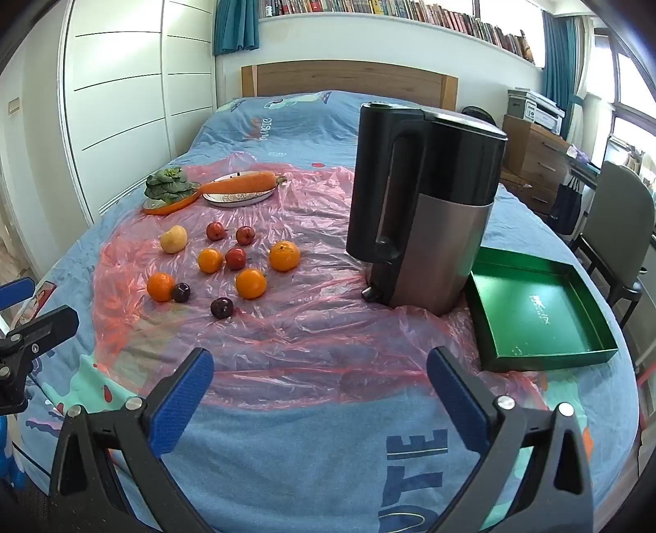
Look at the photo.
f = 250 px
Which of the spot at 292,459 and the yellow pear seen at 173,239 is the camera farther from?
The yellow pear seen at 173,239 is the farther one.
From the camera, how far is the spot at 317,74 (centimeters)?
I'd say 134.4 cm.
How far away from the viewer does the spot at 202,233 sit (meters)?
It's 0.437 m away.
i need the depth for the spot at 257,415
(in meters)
It's roughly 0.203 m from the lens.
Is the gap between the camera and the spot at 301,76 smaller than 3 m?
yes
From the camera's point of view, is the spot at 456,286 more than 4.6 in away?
yes
